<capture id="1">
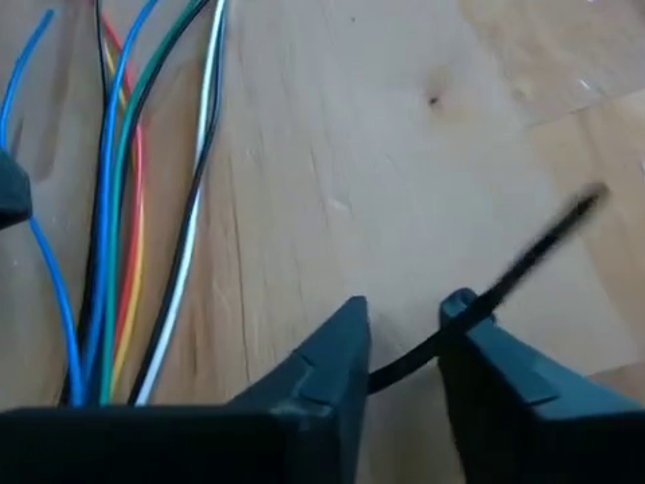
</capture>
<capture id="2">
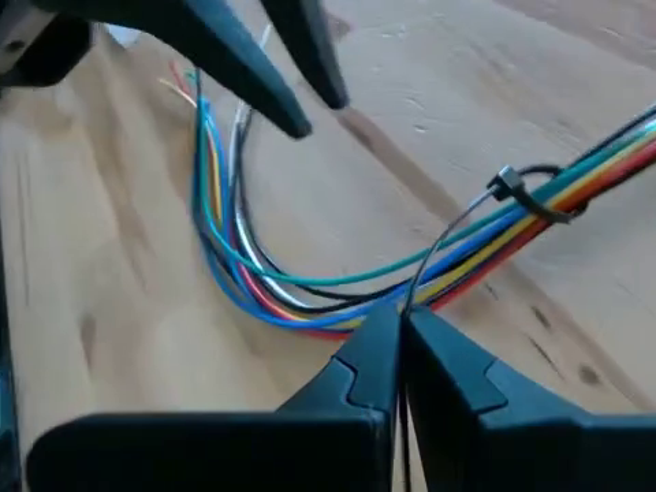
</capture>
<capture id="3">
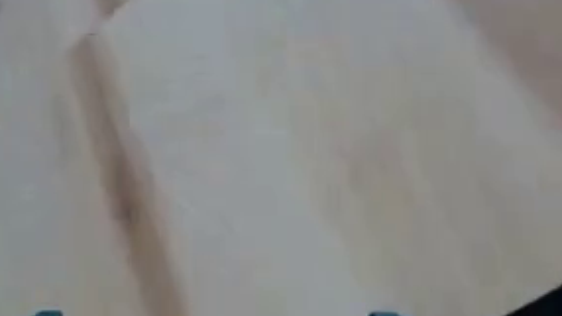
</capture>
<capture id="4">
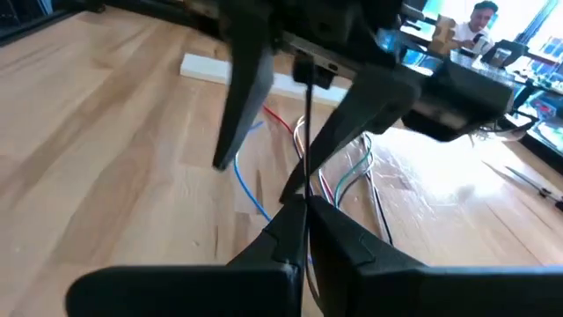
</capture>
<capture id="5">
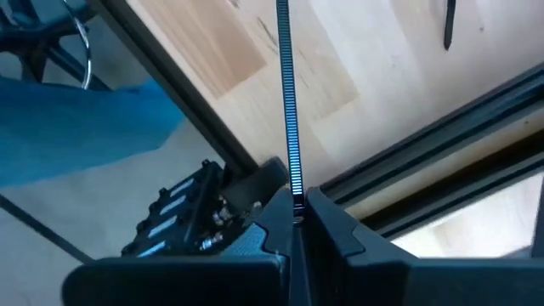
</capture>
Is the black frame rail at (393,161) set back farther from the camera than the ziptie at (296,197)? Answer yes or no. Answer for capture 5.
yes
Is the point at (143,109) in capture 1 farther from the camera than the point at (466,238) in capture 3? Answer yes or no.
yes
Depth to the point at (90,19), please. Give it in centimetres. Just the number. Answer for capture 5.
80.3
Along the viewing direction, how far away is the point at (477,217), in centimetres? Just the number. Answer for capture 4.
27.4
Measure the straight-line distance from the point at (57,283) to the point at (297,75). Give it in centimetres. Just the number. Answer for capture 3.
7.7
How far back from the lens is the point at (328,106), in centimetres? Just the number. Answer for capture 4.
37.9
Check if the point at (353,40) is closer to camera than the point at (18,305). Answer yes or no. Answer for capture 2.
yes
